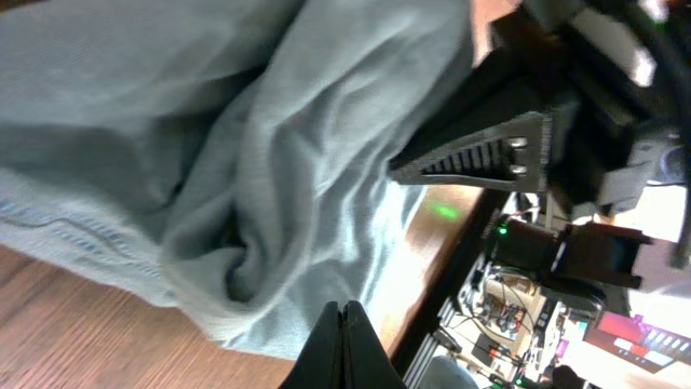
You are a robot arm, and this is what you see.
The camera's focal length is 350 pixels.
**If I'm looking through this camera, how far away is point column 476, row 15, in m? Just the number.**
0.285

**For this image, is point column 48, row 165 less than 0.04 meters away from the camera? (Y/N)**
N

